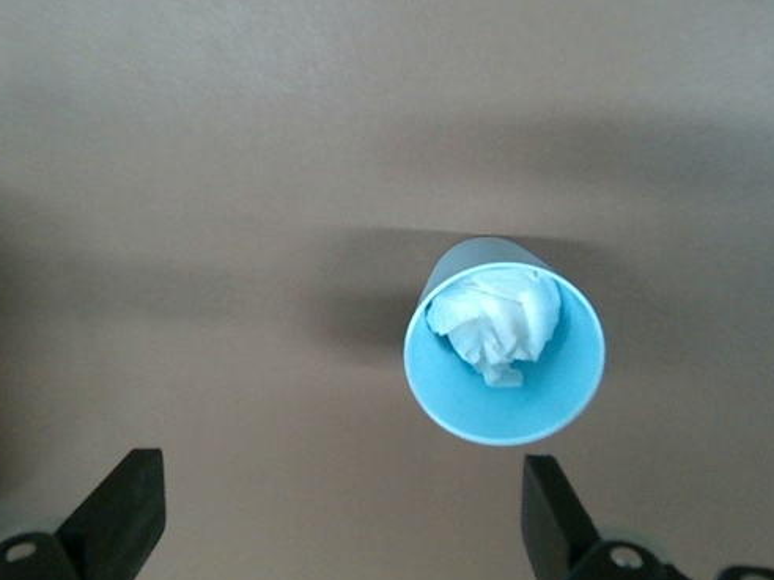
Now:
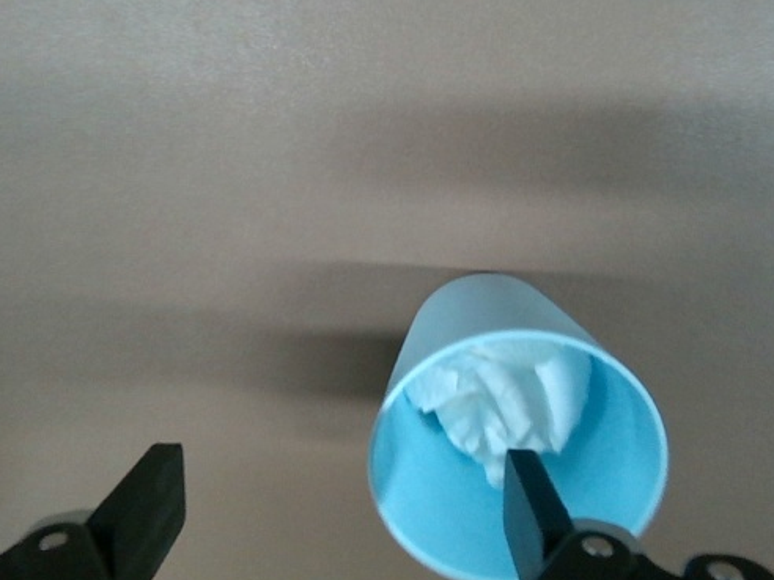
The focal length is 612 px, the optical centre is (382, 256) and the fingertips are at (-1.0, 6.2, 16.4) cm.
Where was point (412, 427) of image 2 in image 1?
[431, 346]
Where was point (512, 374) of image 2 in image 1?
[503, 304]
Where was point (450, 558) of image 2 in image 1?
[463, 427]
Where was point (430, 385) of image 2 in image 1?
[445, 314]
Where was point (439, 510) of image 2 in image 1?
[453, 399]
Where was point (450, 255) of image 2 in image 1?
[460, 223]
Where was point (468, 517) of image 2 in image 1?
[473, 405]
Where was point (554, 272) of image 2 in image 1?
[540, 237]
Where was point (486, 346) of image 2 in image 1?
[486, 285]
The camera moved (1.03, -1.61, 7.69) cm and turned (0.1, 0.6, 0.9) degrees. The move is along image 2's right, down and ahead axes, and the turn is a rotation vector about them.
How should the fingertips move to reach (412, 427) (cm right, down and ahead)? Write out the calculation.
In image 1: (431, 346)
Lens distortion: small
With the camera's turn undone = (431, 346) rotated by (-0.1, -0.6, -0.9) degrees = (426, 346)
Disparity in y = 346 − 427 = -81 px
Pixels from centre = 346 − 256 = 90 px
Depth = (focal length × move down − pixels from centre × move ahead) / disparity = (612 × (-1.61) − 90 × 7.69) / (-81) = (-985.32 − 692.1) / (-81) = -1677.42 / (-81) = 20.7 cm
Right of the camera = (x − centre x) × depth / focal length = (412 − 382) × 20.7 / 612 = 1.0 cm
Down from the camera = (y − centre y) × depth / focal length = (427 − 256) × 20.7 / 612 = 5.8 cm
Offset = (right, down, depth) − fingertips = (1.0, 5.8, 20.7) − (-1.0, 6.2, 16.4) = (2.0, -0.4, 4.3) cm
Between the fingers? no
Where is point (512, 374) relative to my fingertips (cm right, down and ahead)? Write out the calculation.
In image 1: (503, 304)
Lens distortion: small
With the camera's turn undone = (503, 304) rotated by (-0.1, -0.6, -0.9) degrees = (497, 303)
Disparity in y = 303 − 374 = -71 px
Pixels from centre = 303 − 256 = 47 px
Depth = (focal length × move down − pixels from centre × move ahead) / disparity = (612 × (-1.61) − 47 × 7.69) / (-71) = (-985.32 − 361.43) / (-71) = -1346.75 / (-71) = 19.0 cm
Right of the camera = (x − centre x) × depth / focal length = (512 − 382) × 19.0 / 612 = 4.0 cm
Down from the camera = (y − centre y) × depth / focal length = (374 − 256) × 19.0 / 612 = 3.7 cm
Offset = (right, down, depth) − fingertips = (4.0, 3.7, 19.0) − (-1.0, 6.2, 16.4) = (5.0, -2.5, 2.6) cm
Between the fingers? no
